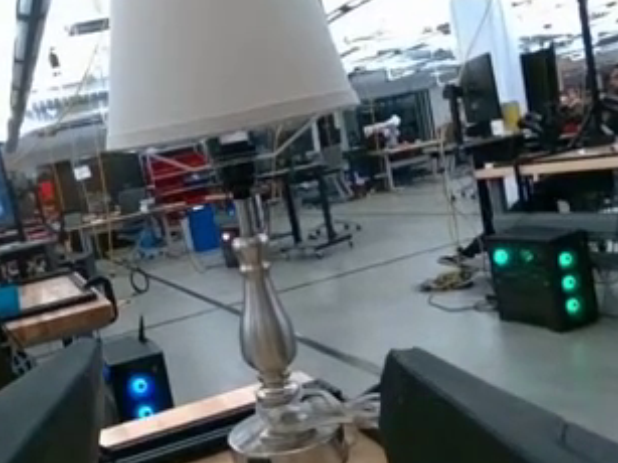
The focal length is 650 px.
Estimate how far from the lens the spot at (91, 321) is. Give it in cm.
I'd estimate 195.9 cm.
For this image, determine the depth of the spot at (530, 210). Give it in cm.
Somewhere near 405.6 cm.
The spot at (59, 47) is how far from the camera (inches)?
It's roughly 214.3 in from the lens.
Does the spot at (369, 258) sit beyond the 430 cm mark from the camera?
yes
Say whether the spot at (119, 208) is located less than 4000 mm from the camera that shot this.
no
